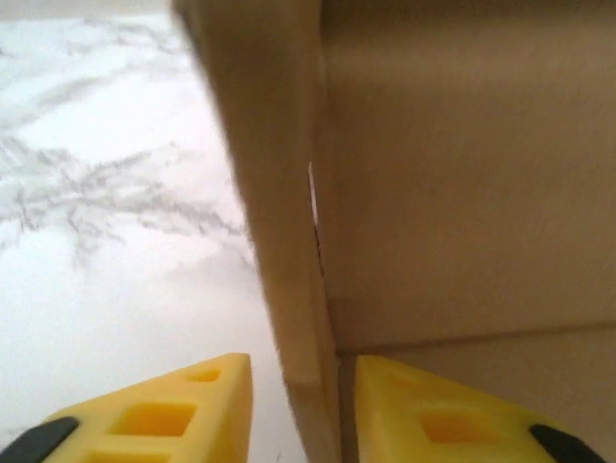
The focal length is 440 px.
<question>0.3 metres: is the point at <12, 10> farther than that from the camera?</question>
<answer>yes</answer>
<question>Determine the distance from the point at <55, 240> to the point at <12, 10>. In m, please.</question>
<answer>Approximately 0.306 metres.</answer>
<question>Is it the point at <64, 350> or the point at <57, 71> that's farther from the camera?</question>
<answer>I'd go with the point at <57, 71>.</answer>
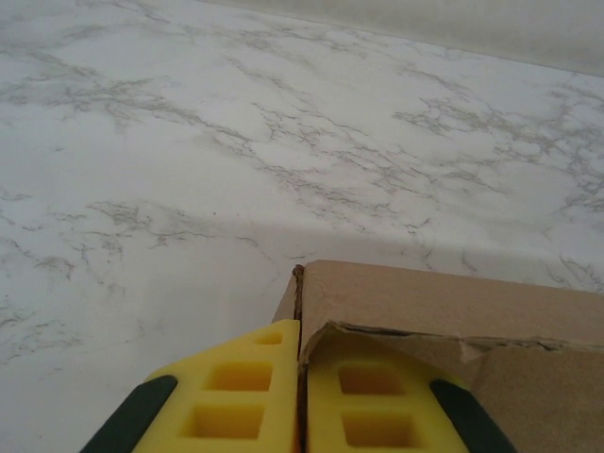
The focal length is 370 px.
<question>0.2 metres: is the point at <306, 41> farther than that from the camera?</question>
<answer>yes</answer>
<question>Determine the distance from the point at <330, 381> to the point at <264, 212>. In m, please.</question>
<answer>Approximately 0.247 metres.</answer>
<question>Is it the point at <546, 230> or the point at <264, 212> that's farther from the camera?</question>
<answer>I'd go with the point at <546, 230>.</answer>
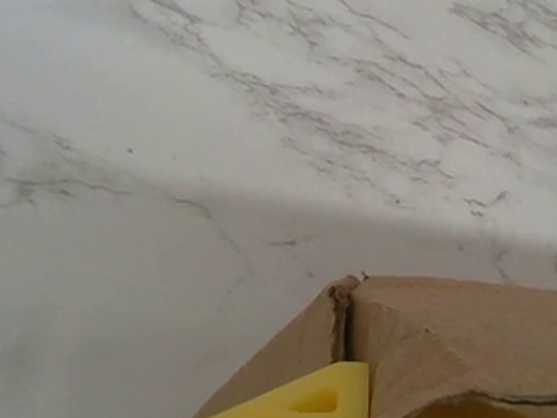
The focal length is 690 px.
<question>0.04 metres: is the point at <422, 415> farther than that from the camera?</question>
<answer>yes</answer>
<question>Determine the distance from the point at <51, 320> to the point at <383, 254>. In m, please.</question>
<answer>Approximately 0.139 metres.</answer>
<question>Is it the point at <506, 82> or the point at <27, 244> that's farther from the camera?</question>
<answer>I'd go with the point at <506, 82>.</answer>
